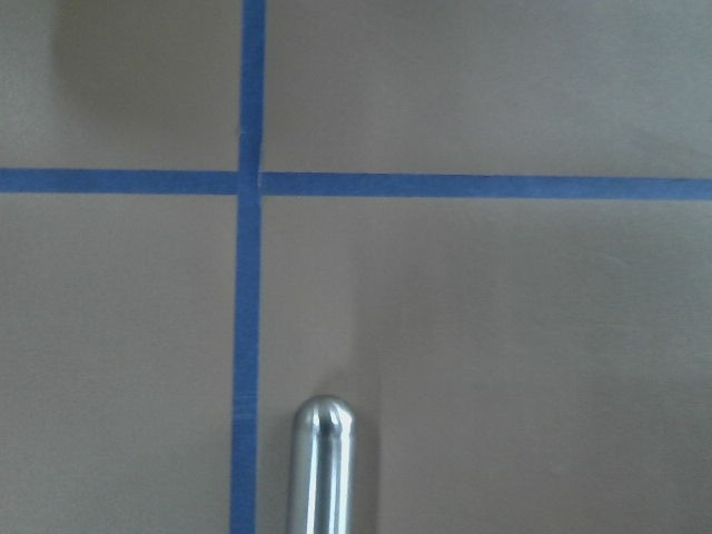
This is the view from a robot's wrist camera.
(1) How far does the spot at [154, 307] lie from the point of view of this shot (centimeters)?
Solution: 20.3 centimetres.
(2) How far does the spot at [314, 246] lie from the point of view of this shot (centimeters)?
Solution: 21.0 centimetres.
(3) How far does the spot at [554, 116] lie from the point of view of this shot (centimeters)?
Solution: 22.4 centimetres.
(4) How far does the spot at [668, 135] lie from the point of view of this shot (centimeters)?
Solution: 22.7 centimetres.
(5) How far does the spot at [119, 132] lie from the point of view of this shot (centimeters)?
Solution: 20.8 centimetres.
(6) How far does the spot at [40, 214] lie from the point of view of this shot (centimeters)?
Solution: 20.3 centimetres.
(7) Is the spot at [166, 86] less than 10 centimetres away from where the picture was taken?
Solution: No.
